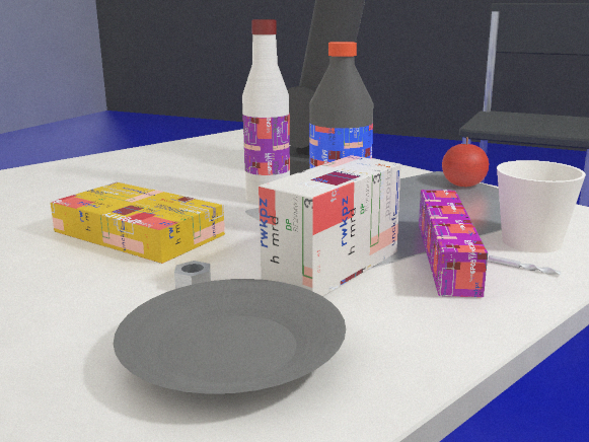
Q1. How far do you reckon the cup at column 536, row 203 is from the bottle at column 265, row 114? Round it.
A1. 34 centimeters

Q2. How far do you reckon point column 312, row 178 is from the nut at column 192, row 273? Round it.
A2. 14 centimeters

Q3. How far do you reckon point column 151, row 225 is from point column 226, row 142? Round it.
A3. 57 centimeters

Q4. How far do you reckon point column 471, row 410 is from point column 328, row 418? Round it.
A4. 11 centimeters

